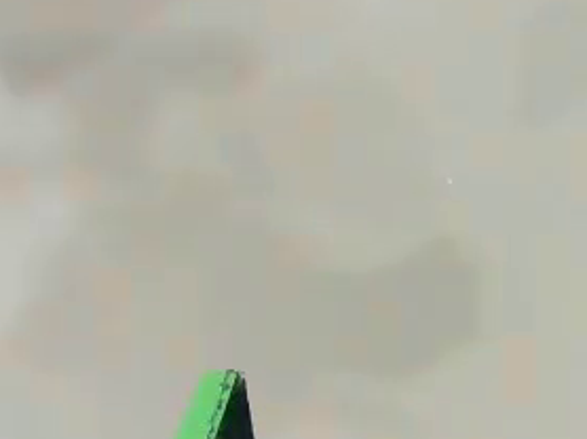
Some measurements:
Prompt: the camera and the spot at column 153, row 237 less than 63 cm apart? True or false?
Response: true

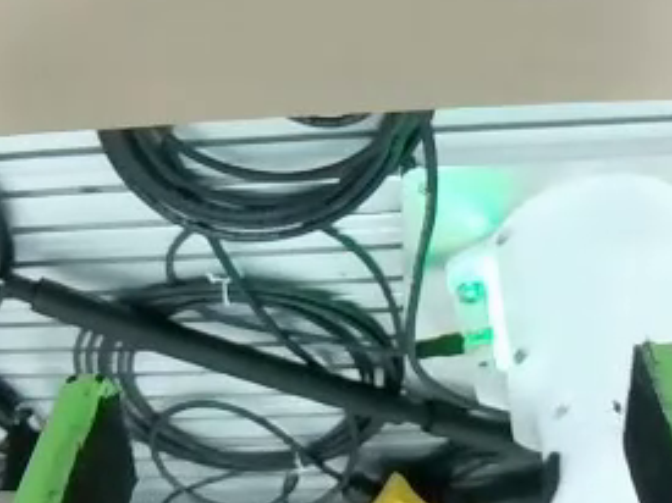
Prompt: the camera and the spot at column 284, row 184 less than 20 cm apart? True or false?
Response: false

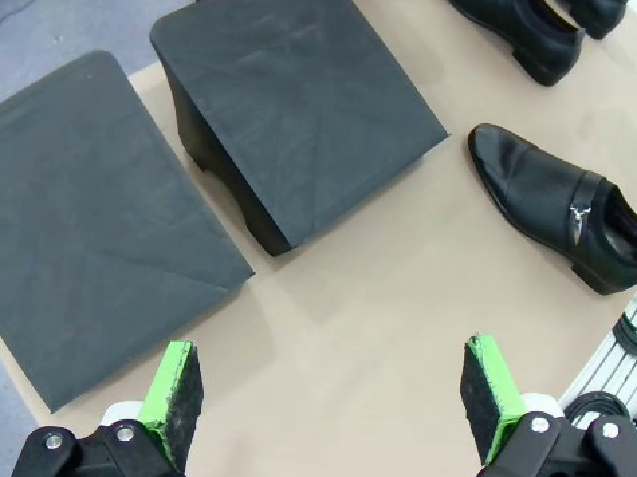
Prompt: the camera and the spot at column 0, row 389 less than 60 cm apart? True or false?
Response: false

